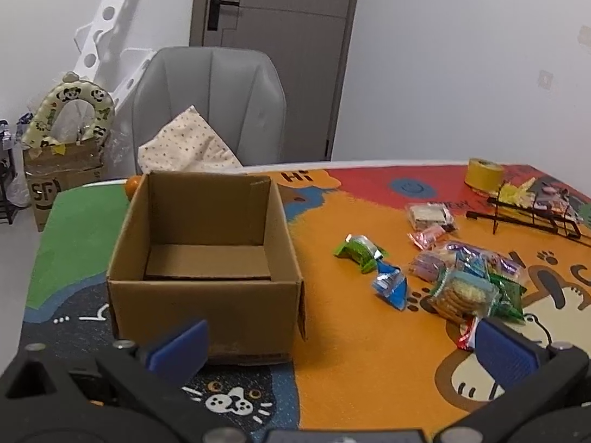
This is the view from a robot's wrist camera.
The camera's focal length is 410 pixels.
gripper opening for the blue packet @ 391,284 (centimetres):
4.4
the green packet @ 358,247 vs the cardboard box @ 55,168 nearer:
green packet
3D distance between the blue packet @ 391,284 and the cardboard box @ 55,168 (centimetres):
170.6
